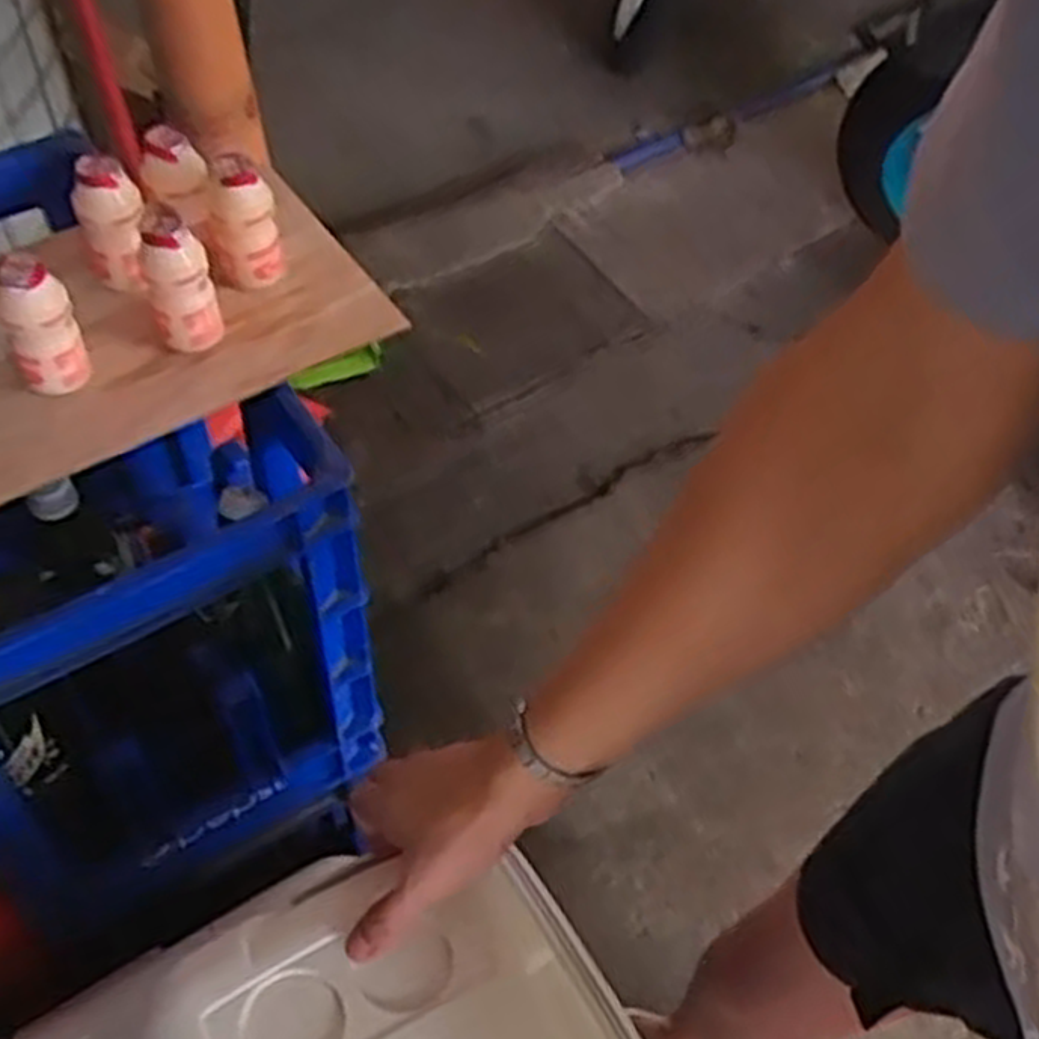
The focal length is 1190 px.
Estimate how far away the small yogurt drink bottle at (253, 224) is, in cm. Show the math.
Opposite edges: (232, 156), (256, 291)
Real size: about 8.7 cm
Size in the image = sqrt((256 - 232)^2 + (291 - 156)^2) = 137 px
Distance from the camera = focal length * real size / size in the image = 1190 * 8.7 / 137 = 75.6 cm
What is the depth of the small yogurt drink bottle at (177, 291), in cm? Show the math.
Opposite edges: (160, 210), (198, 354)
Real size: about 9.1 cm
Size in the image = sqrt((198 - 160)^2 + (354 - 210)^2) = 149 px
Distance from the camera = focal length * real size / size in the image = 1190 * 9.1 / 149 = 72.7 cm
